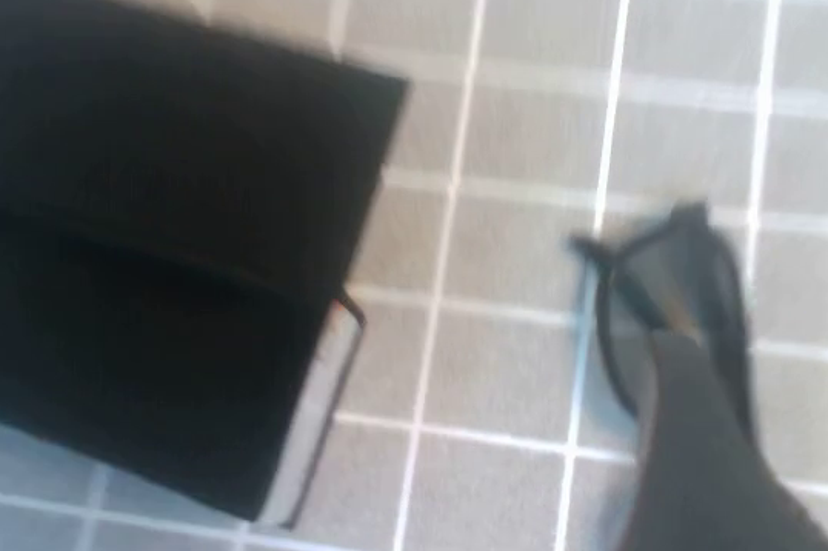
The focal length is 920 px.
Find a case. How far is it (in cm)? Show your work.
Location: (165, 230)
Edge pixels: (91, 456), (212, 27)
Size in the image = sqrt((212 - 91)^2 + (456 - 27)^2) = 446 px
Physical size: about 13.9 cm
Depth = focal length * physical size / size in the image = 920 * 13.9 / 446 = 28.7 cm
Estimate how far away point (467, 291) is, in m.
0.31
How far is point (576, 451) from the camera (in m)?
0.30
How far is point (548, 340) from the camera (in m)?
0.31
